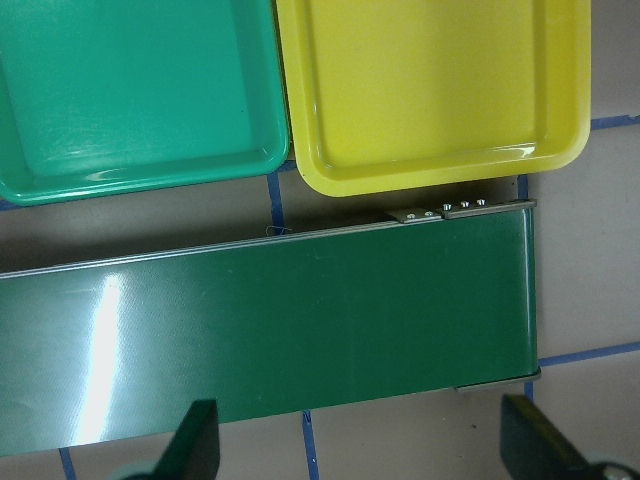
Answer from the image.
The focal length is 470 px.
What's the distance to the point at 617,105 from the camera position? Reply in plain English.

The point at 617,105 has a depth from the camera of 44.1 centimeters.

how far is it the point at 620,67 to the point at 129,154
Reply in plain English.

The 3D distance between the point at 620,67 and the point at 129,154 comes to 45.9 centimeters.

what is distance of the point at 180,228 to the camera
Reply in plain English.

In camera coordinates, the point at 180,228 has a depth of 43.0 centimeters.

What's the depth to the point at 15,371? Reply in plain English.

The depth of the point at 15,371 is 37.3 centimeters.

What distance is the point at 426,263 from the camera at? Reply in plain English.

Relative to the camera, the point at 426,263 sits at a depth of 38.5 centimeters.

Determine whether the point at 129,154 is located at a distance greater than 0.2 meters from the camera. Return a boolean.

true

